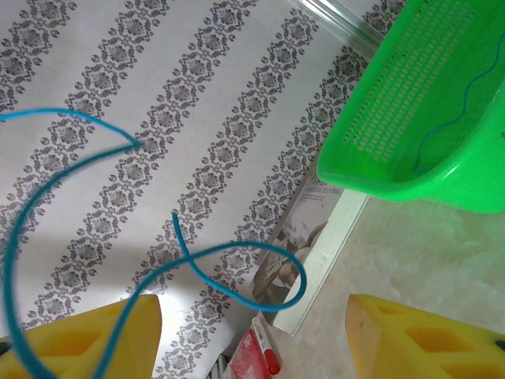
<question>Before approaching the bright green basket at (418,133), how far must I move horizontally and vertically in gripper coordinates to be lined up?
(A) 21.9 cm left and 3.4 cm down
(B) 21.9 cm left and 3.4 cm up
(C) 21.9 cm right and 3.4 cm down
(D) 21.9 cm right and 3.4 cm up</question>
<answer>(C) 21.9 cm right and 3.4 cm down</answer>
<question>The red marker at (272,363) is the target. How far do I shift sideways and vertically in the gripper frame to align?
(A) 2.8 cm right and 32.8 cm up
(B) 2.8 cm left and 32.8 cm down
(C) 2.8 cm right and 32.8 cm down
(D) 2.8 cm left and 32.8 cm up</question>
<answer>(C) 2.8 cm right and 32.8 cm down</answer>
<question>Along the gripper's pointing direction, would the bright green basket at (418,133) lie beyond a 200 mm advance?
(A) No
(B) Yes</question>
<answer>(B) Yes</answer>
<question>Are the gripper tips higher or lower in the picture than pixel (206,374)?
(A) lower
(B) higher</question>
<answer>(B) higher</answer>
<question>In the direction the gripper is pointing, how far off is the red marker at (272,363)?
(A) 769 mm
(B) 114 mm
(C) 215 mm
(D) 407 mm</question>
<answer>(C) 215 mm</answer>
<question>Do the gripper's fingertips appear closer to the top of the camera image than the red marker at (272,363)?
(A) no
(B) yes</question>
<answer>(B) yes</answer>
